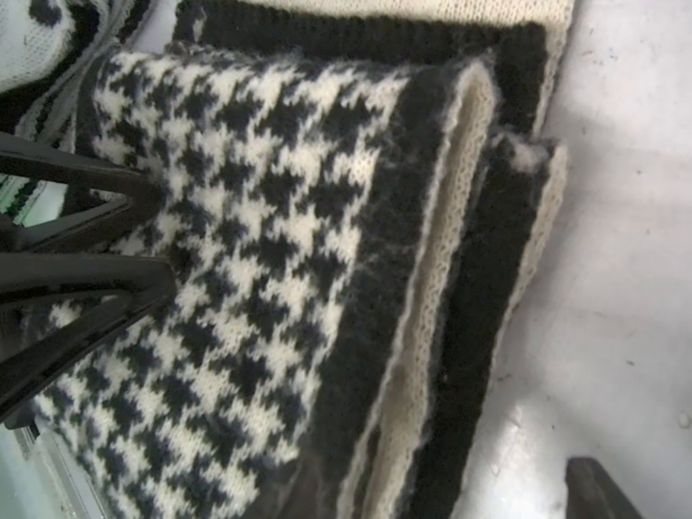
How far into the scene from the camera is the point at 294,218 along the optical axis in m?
0.147

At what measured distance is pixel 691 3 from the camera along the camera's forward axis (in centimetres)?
10.4

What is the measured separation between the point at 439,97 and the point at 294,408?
0.307 ft

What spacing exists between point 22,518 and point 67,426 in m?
0.145

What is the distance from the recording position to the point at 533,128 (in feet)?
0.413

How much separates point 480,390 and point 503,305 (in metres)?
0.025

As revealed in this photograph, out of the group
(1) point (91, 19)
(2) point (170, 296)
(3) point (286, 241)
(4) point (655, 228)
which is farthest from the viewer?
(1) point (91, 19)

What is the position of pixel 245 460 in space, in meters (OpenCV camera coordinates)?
(-0.029, 0.058, 0.160)

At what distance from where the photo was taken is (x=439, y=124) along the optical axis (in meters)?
0.107

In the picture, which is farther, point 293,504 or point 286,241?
point 286,241

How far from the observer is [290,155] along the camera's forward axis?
0.480 ft

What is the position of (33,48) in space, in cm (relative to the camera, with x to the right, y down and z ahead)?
(-16.5, -10.9, 28.5)

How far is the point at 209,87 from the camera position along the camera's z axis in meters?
0.170

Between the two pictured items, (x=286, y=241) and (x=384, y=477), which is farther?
(x=286, y=241)

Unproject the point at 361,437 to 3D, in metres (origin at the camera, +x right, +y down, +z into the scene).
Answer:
(0.005, 0.042, 0.122)

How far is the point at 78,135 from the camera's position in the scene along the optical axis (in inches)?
9.31

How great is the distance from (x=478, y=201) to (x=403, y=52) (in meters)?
0.072

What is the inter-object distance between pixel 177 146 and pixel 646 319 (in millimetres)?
170

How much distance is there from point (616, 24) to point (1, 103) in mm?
325

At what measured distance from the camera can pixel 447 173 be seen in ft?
0.355

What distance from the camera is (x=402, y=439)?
0.407 feet

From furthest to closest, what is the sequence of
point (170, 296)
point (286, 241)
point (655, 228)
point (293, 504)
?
point (170, 296)
point (286, 241)
point (655, 228)
point (293, 504)

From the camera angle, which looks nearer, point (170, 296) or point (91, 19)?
point (170, 296)
